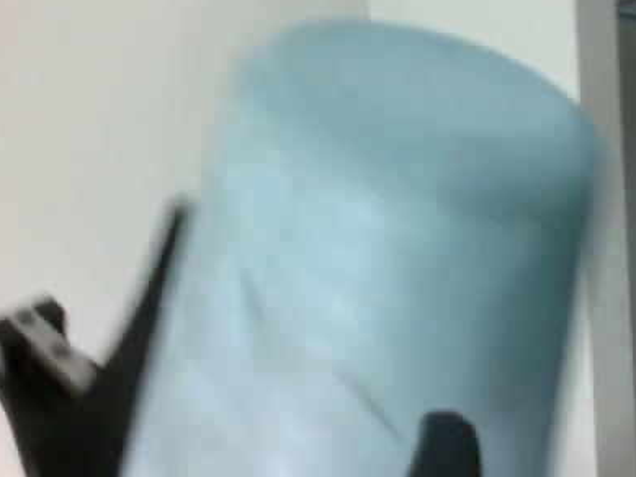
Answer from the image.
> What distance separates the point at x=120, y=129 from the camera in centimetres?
117.9
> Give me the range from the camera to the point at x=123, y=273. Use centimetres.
118.9
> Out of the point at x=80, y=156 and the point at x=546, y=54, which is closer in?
point at x=546, y=54
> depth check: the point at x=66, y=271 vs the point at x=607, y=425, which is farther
point at x=66, y=271
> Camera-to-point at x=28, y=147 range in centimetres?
114.2
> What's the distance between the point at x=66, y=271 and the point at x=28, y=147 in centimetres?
14.8
